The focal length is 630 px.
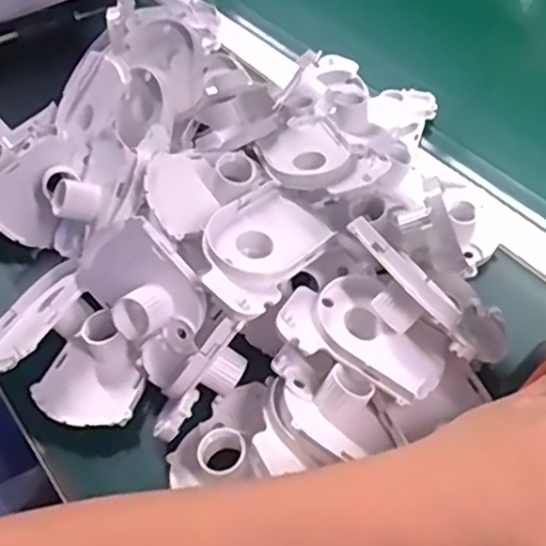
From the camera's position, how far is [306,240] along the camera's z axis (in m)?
0.43

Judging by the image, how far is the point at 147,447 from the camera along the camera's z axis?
16.29 inches

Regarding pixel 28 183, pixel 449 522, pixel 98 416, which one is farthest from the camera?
pixel 28 183

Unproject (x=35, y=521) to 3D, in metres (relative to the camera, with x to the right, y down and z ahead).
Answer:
(-0.102, 0.107, 0.298)

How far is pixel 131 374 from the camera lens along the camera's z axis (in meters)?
0.42

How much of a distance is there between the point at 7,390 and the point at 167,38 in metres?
0.29

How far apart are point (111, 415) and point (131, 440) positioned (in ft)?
0.07

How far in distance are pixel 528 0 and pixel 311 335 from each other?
1462 millimetres

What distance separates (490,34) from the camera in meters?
1.52

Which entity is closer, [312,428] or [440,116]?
[312,428]

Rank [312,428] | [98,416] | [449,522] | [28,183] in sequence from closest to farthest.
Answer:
[449,522]
[312,428]
[98,416]
[28,183]

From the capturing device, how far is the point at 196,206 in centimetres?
43.6

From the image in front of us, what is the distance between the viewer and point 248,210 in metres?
0.42

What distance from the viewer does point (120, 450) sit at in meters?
0.41

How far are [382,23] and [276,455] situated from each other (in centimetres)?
127.9

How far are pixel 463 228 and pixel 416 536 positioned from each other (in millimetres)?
251

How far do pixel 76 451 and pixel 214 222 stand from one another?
16.5cm

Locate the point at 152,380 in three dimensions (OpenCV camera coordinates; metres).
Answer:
(-0.075, 0.067, 0.416)

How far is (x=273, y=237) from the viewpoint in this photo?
16.70 inches

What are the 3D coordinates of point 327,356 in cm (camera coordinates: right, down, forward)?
(3.3, 4.9, 37.4)

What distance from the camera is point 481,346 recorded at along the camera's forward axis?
416mm

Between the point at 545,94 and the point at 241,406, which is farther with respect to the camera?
the point at 545,94

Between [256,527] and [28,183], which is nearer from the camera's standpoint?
[256,527]
